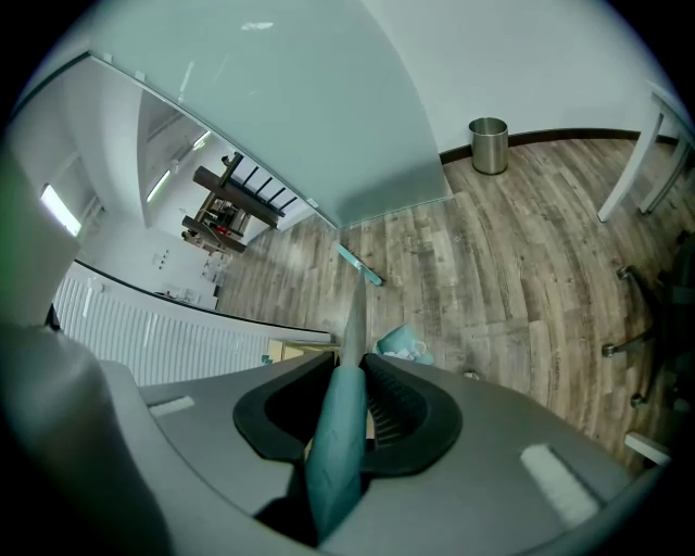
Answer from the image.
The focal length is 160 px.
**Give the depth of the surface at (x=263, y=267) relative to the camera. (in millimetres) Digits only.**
2060

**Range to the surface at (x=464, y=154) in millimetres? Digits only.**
871

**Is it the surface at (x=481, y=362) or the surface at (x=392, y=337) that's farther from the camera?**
surface at (x=392, y=337)

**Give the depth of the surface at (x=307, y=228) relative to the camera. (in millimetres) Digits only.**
1701

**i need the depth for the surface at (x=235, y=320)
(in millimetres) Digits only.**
589

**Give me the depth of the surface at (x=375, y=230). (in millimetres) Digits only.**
1146

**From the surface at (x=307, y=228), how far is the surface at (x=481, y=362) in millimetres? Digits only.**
1777

